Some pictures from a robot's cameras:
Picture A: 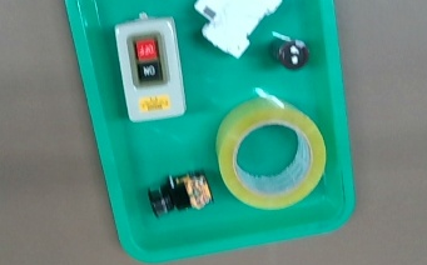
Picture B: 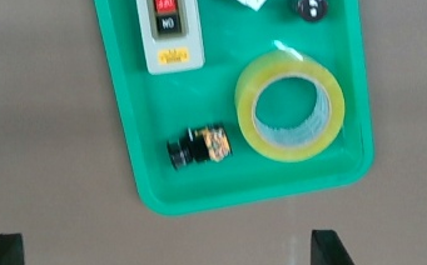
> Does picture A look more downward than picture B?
No
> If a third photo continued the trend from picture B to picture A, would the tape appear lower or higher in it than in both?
Lower
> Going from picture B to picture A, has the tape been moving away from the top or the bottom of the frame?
The top
